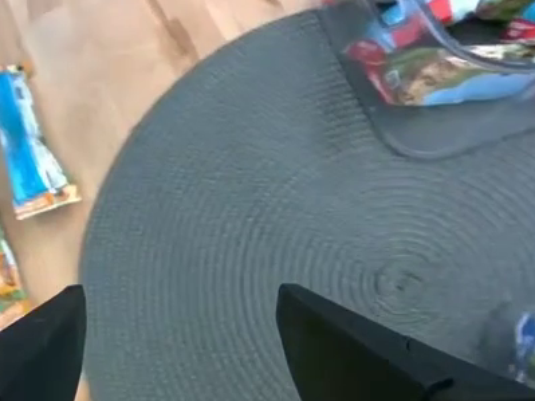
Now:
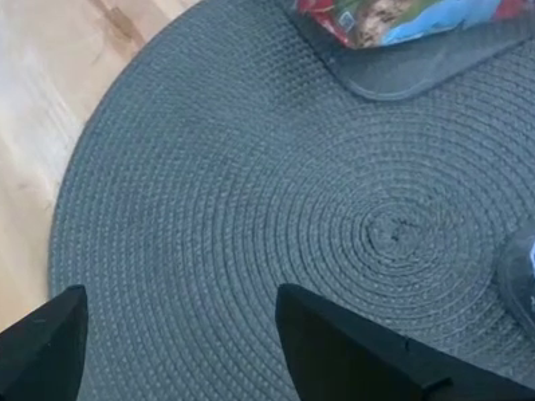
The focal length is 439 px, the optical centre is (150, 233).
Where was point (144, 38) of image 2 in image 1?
[198, 54]
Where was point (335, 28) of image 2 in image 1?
[381, 84]
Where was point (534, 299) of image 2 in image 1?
[512, 367]
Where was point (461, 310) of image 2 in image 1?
hidden
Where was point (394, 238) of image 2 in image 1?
[399, 287]
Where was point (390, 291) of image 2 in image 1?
hidden
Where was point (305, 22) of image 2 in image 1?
[353, 66]
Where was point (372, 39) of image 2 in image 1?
[412, 99]
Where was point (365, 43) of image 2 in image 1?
[406, 102]
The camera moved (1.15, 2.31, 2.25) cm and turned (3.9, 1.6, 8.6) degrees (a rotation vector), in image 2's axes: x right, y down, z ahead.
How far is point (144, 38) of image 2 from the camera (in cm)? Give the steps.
Same point in image 1: (198, 54)
Lens distortion: small
Corrected for the turn = (198, 54) rotated by (-3.9, -1.6, -8.6) degrees = (160, 84)
Disparity in y = 84 - 38 = 46 px
Pixels from centre = 84 - 233 = -149 px
Depth = (focal length * move down - pixels from centre * move ahead) / disparity = (439 * 2.31 - (-149) * 2.25) / 46 = (1014.09 - (-335.25)) / 46 = 1349.34 / 46 = 29.3 cm
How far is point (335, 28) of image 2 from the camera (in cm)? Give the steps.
Same point in image 1: (381, 84)
Lens distortion: small
Corrected for the turn = (381, 84) rotated by (-3.9, -1.6, -8.6) degrees = (339, 88)
Disparity in y = 88 - 28 = 60 px
Pixels from centre = 88 - 233 = -145 px
Depth = (focal length * move down - pixels from centre * move ahead) / disparity = (439 * 2.31 - (-145) * 2.25) / 60 = (1014.09 - (-326.25)) / 60 = 1340.34 / 60 = 22.3 cm
